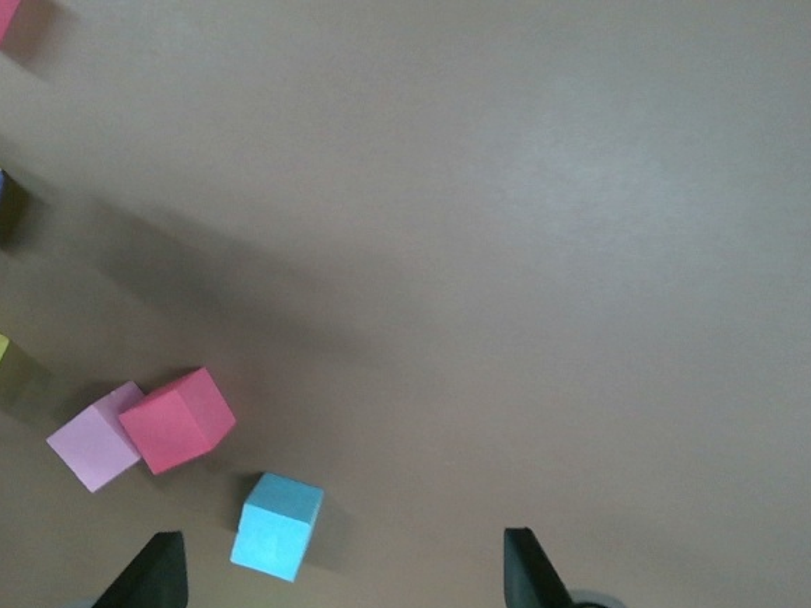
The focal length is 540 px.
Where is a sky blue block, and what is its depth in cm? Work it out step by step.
Pixel: (276, 526)
Endpoints: (260, 572), (290, 479)
Size in pixels = √((290 - 260)² + (572 - 479)²) = 98 px
Physical size ≈ 8.3 cm
Depth = focal length · physical size / size in pixels = 540 · 8.3 / 98 = 45.7 cm
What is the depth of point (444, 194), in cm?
43.5
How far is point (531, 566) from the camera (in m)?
0.124
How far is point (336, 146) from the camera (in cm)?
43.4
